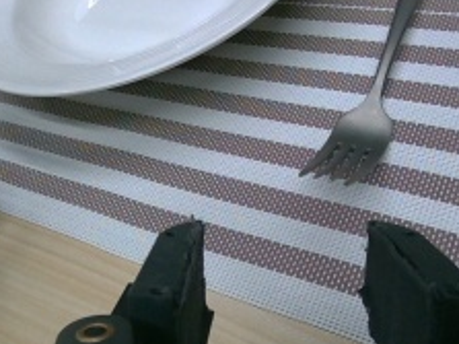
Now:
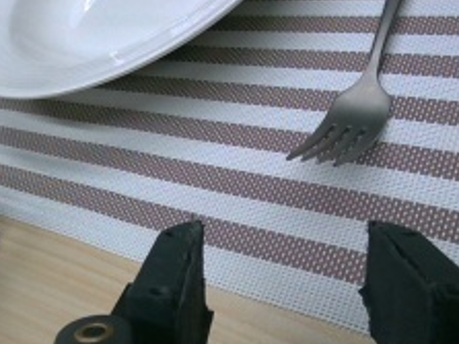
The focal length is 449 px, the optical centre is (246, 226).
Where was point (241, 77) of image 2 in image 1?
[248, 90]
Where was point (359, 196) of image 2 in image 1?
[361, 213]
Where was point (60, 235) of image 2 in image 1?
[61, 234]
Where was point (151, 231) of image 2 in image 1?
[154, 235]
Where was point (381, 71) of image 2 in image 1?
[384, 95]
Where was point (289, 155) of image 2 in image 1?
[300, 171]
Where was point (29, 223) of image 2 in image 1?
[28, 220]
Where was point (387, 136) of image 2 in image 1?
[389, 158]
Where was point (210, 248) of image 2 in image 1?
[215, 254]
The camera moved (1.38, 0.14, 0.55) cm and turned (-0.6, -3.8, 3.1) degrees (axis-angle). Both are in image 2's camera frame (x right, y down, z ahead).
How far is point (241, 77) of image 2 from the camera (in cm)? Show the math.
In image 1: (248, 90)
Lens distortion: small
Corrected for the turn = (248, 90) rotated by (0.6, 3.8, -3.1) degrees = (270, 84)
Parallax in x = 270 - 241 = 29 px
Pixels from centre = 270 - 246 = 24 px
Depth = (focal length * move right - pixels from centre * move ahead) / parallax = (449 * 1.38 - 24 * 0.55) / 29 = (619.62 - 13.2) / 29 = 606.42 / 29 = 20.9 cm
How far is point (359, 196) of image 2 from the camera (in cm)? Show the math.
In image 1: (361, 213)
Lens distortion: small
Corrected for the turn = (361, 213) rotated by (0.6, 3.8, -3.1) degrees = (392, 201)
Parallax in x = 392 - 359 = 33 px
Pixels from centre = 392 - 246 = 146 px
Depth = (focal length * move right - pixels from centre * move ahead) / parallax = (449 * 1.38 - 146 * 0.55) / 33 = (619.62 - 80.3) / 33 = 539.32 / 33 = 16.3 cm
